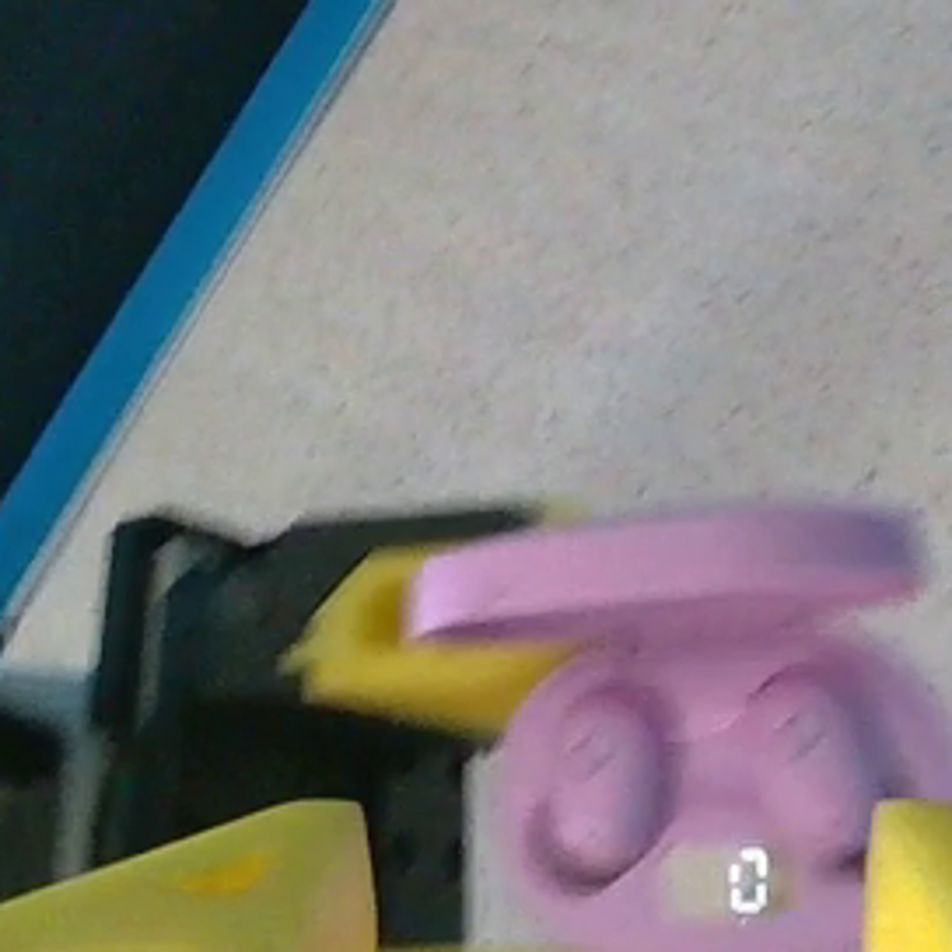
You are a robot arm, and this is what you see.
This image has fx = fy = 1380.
(1) To bring the pink case at [642, 579] to the earbud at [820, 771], is the motion to the right or to the left in the image?
A. left B. right
Solution: B
(2) with the pink case at [642, 579] as reference, is the earbud up or down in the image
A. down B. up
Solution: A
(3) Is the earbud too wide for fingers limited to a 30 millimetres opening?
A. Yes B. No
Solution: B
